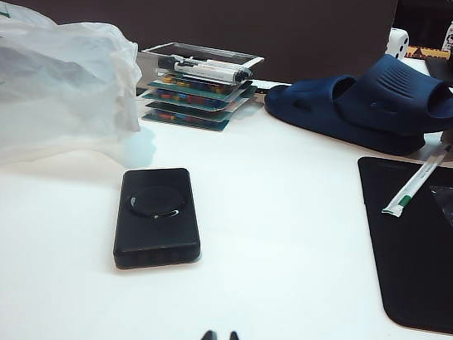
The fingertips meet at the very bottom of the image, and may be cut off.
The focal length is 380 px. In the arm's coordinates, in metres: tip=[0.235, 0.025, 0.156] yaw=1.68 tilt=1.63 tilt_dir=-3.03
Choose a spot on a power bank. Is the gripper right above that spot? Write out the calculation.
Power bank: at (157, 217)
Spot straight below the gripper: below the picture
Error right in the picture ≈ -0.075 m
Error up in the picture ≈ 0.222 m
Picture right, in the arm's axes = (cos(yaw), sin(yaw)) = (cos(1.68), sin(1.68)) = (-0.109, 0.994)
Picture up, in the arm's axes = (-sin(yaw), cos(yaw)) = (-0.994, -0.109)
Move = error right × picture right + error up × picture up = -0.075 × (-0.109, 0.994) + 0.222 × (-0.994, -0.109) = (-0.212, -0.099) m
Goal = tip + move = (0.235, 0.025) + (-0.212, -0.099) = (0.023, -0.074) m
Length of the move = √((-0.212)² + (-0.099)²) = 0.234 m
Lined up (within 0.02 m)? 0.234 ≥ 0.02, so no
